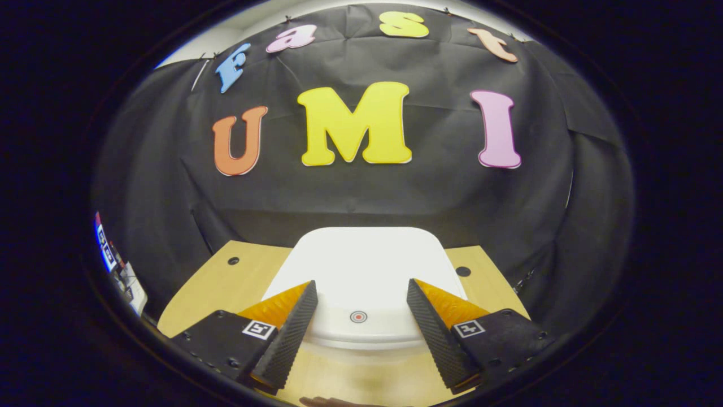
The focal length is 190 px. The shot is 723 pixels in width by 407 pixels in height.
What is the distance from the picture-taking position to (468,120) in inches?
16.27

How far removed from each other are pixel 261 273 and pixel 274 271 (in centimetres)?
5.2

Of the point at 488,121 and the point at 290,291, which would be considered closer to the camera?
the point at 290,291

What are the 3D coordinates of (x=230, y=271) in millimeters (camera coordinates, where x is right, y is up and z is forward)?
(-508, -269, 506)

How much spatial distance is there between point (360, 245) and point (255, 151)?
0.58 m

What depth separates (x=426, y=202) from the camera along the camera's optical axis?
1.809 ft

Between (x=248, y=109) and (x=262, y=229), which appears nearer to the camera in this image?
(x=248, y=109)

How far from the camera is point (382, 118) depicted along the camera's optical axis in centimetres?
46.6

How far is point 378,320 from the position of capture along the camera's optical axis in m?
0.13

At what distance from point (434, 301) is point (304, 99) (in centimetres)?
64.5

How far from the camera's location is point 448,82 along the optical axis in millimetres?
379

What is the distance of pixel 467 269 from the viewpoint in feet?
1.64

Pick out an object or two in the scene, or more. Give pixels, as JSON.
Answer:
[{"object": "lid", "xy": [361, 265]}]

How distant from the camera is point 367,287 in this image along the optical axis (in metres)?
0.17

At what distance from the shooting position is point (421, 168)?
51.5 cm

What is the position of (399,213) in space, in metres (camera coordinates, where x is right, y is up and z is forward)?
(0.116, -0.017, 0.583)

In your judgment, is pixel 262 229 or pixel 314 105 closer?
pixel 314 105

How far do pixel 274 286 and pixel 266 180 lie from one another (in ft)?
1.78
